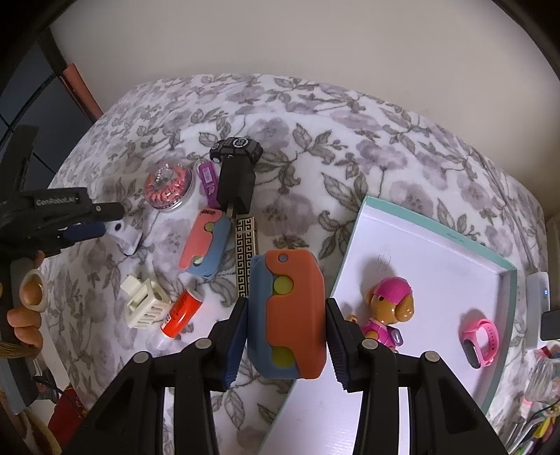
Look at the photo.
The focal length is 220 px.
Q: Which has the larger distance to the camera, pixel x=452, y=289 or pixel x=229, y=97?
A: Pixel x=229, y=97
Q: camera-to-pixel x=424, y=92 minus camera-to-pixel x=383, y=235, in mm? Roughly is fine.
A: 35 mm
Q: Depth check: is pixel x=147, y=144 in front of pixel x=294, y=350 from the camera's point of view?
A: No
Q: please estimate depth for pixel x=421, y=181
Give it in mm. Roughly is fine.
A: 228 mm
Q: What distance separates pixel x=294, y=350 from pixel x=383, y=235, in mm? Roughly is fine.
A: 160 mm
